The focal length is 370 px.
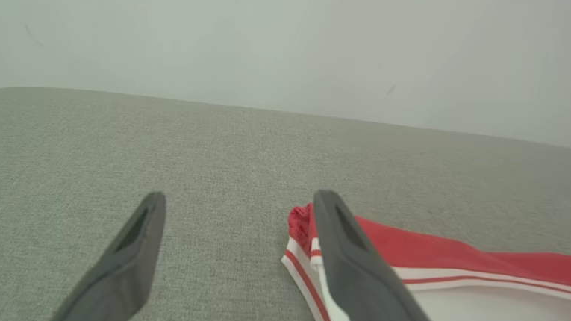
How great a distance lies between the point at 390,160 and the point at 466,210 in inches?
3.20

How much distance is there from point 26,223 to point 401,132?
393 mm

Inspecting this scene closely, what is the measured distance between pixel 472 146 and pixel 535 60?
30.9 cm

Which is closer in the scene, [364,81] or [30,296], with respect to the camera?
[30,296]

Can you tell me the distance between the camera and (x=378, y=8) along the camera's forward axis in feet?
1.91

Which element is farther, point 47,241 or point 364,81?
point 364,81

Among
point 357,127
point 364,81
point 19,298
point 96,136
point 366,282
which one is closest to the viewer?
point 366,282

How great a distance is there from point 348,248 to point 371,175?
254 millimetres

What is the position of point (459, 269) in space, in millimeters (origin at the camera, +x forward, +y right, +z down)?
(210, 96, 61)

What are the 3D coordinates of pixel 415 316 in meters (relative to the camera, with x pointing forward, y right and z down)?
(0.068, 0.024, 0.029)

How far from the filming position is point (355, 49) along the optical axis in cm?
60.7

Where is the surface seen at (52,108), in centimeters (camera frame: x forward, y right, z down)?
(36.1, -24.7, -5.7)

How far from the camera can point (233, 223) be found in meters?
0.24

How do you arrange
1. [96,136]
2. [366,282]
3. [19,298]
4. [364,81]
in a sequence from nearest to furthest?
[366,282] < [19,298] < [96,136] < [364,81]

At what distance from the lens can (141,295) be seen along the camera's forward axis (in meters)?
0.08

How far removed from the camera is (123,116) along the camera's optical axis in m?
0.36

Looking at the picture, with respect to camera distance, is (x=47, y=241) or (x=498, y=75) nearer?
(x=47, y=241)

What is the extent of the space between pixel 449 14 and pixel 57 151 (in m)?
0.58

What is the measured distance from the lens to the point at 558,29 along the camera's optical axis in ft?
2.07

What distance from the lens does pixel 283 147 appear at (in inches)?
13.81

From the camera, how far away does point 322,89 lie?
63.1cm

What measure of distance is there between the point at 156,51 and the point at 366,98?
35.3 cm

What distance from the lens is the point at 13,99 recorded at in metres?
0.38
